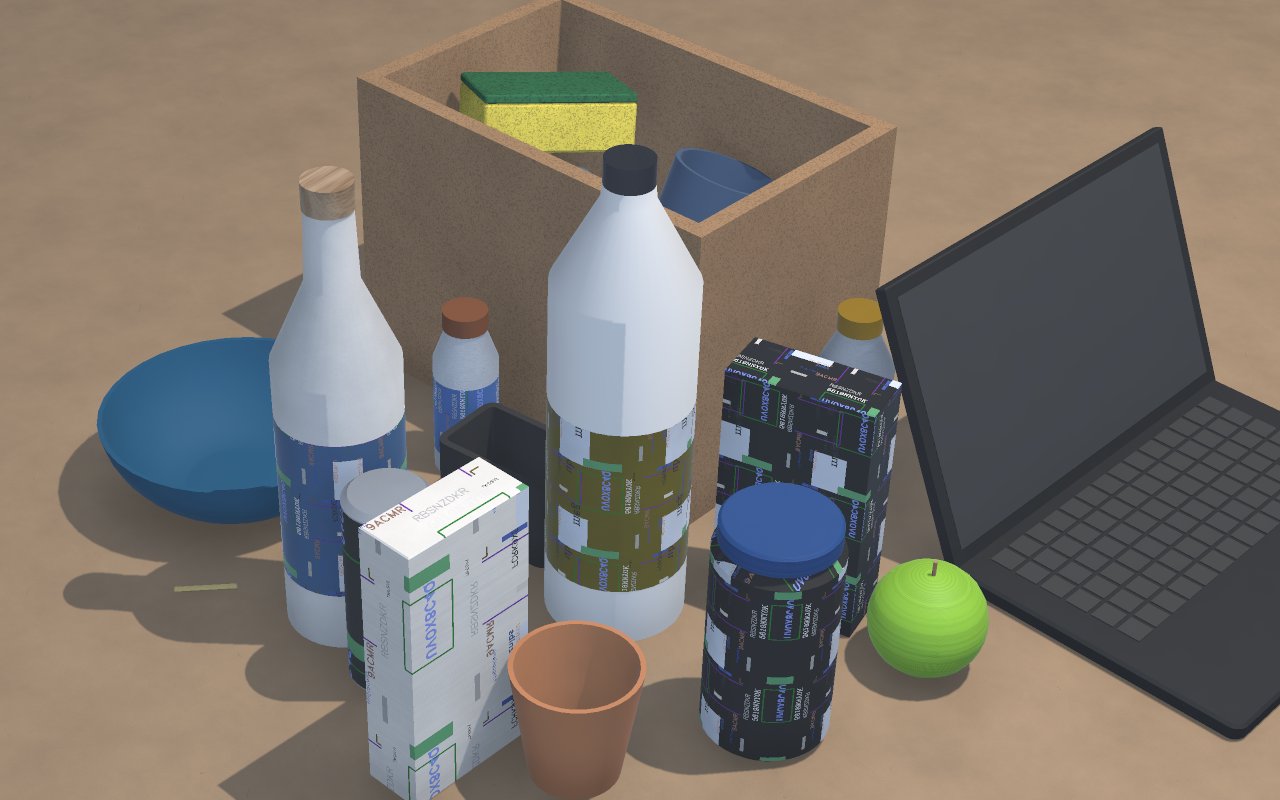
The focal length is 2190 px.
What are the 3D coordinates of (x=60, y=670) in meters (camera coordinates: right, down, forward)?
(-0.343, 0.160, 1.300)

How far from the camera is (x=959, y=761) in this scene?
126.3 centimetres

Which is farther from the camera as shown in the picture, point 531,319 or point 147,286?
point 147,286

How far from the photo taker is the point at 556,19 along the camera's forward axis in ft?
5.19

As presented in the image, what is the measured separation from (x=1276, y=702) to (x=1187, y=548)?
0.460 ft

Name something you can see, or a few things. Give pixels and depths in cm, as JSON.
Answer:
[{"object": "bottle", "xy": [330, 403], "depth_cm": 122.2}, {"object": "box", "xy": [443, 627], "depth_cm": 116.3}]

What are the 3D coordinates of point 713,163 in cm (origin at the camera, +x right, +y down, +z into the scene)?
(5.1, -16.4, 151.9)

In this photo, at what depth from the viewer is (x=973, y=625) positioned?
128.7 cm

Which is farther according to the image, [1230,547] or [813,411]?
[1230,547]

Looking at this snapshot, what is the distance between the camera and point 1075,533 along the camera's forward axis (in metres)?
1.42

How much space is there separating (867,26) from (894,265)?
1.429ft

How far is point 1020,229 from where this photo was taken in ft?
4.66

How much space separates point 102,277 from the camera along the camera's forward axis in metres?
1.66

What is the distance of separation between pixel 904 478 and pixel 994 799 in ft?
0.99

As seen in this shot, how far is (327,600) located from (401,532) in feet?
0.62

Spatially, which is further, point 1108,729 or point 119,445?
point 119,445

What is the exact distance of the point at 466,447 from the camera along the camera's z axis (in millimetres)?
1424

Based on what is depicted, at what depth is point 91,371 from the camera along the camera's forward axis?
5.107ft
